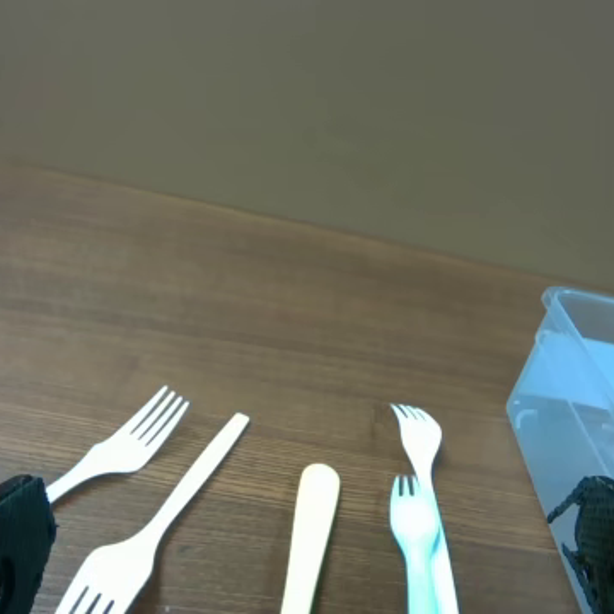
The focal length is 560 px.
**Would turning the camera right swing it toward or away from the long white handle seen at [210, 457]?**
Away from

**If you counted objects on each side of the photo's vertical midline, which side's count, right or left, would include the long white handle seen at [210, 457]?**
Left

